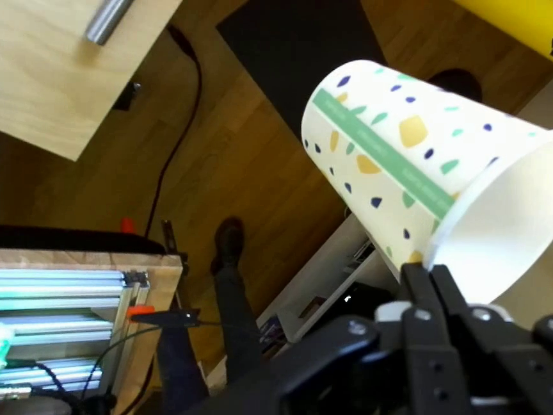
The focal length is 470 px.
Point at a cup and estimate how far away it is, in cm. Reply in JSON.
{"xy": [457, 180], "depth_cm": 15.1}
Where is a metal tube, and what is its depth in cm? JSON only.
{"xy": [101, 31], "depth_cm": 50.4}
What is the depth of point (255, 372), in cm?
10.3
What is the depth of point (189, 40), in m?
1.280
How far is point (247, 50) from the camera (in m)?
1.368
